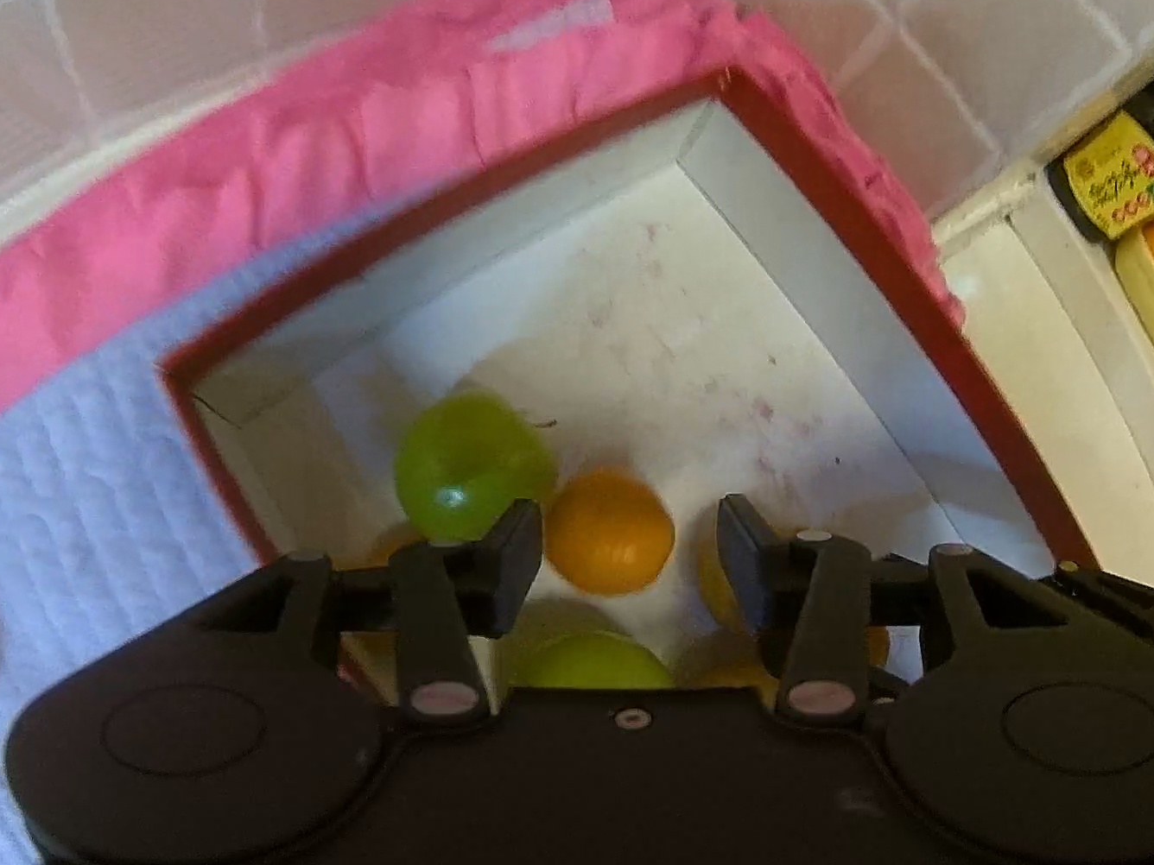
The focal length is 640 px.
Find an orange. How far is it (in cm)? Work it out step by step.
Location: (607, 530)
Edges: (576, 587), (640, 481)
Size in the image = sqrt((640 - 576)**2 + (587 - 481)**2) = 124 px
True size ~ 3.7 cm
Distance = focal length * true size / size in the image = 640 * 3.7 / 124 = 19.1 cm
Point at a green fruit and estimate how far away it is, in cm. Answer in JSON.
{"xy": [467, 460], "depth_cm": 16.1}
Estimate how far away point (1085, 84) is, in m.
0.18
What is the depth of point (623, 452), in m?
0.22
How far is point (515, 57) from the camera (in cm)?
24.1
